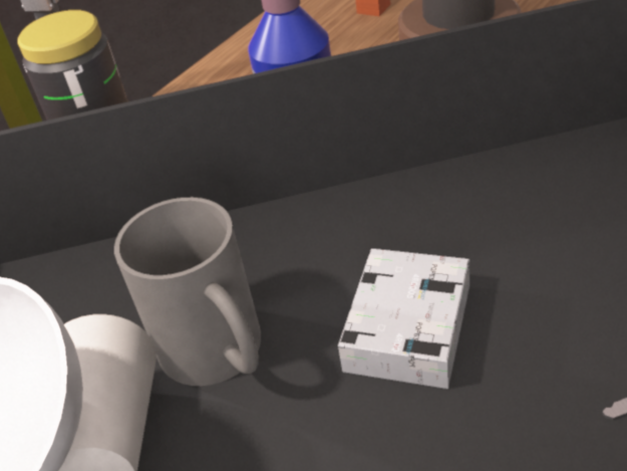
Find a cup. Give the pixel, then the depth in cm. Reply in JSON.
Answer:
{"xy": [109, 399], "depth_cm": 43.9}

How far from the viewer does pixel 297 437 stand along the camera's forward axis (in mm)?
483

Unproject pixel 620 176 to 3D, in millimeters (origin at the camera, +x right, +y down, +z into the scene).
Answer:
(240, -46, 621)

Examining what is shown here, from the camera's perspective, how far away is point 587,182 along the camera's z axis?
621mm

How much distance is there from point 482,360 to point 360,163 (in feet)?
0.69

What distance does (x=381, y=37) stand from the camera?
840mm

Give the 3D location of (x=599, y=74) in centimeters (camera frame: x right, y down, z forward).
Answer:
(23.0, -13.0, 64.0)

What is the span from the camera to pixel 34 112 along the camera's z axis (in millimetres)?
1982

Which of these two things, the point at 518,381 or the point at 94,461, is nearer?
the point at 94,461

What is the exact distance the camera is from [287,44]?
0.61 m

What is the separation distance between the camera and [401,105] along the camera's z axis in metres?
0.62

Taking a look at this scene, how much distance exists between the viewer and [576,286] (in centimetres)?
54.3

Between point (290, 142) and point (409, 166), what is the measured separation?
0.11 metres

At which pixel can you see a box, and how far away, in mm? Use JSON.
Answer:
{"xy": [406, 317], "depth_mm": 506}

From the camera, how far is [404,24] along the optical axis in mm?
782

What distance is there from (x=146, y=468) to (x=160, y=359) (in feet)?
0.24

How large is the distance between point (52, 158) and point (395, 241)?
267 millimetres
